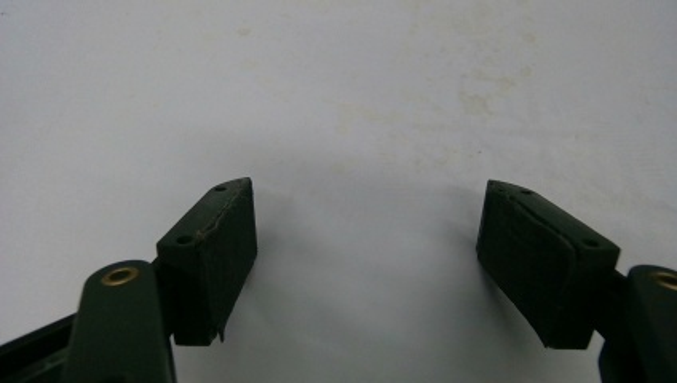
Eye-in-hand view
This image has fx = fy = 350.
(1) I need to know which is nearer the camera, the surface at [368, 88] or the surface at [300, 198].
Solution: surface at [300, 198]
(2) So how far is the surface at [221, 189] from the surface at [66, 305] in mm? Just the number.
Solution: 61
(3) Find the depth of the surface at [221, 189]. (Unit: mm) Just the number.
Solution: 87
(4) Need the farther of the surface at [304, 219] and the surface at [535, 125] from the camera.
Solution: surface at [535, 125]
(5) How much distance separates the camera from the surface at [66, 305] in mm? Just the number.
Solution: 100
(6) In this picture, how far from the camera is the surface at [278, 358] in mm? Just the number.
Solution: 95
(7) Give an estimate of the distance between the surface at [304, 219] and the surface at [300, 198]. (Unit: mm) Just the number.
Solution: 8
